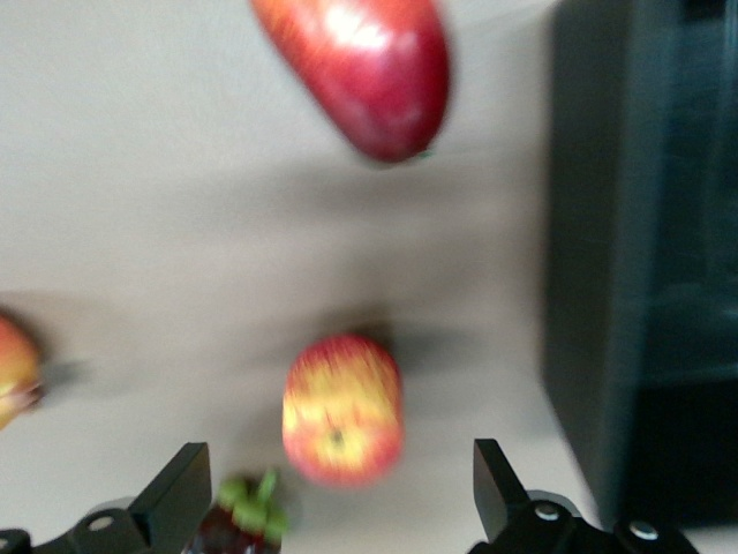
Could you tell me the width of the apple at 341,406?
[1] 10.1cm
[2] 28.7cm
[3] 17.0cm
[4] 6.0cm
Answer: 4
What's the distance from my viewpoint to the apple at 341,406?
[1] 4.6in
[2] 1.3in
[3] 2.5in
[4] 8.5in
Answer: 4
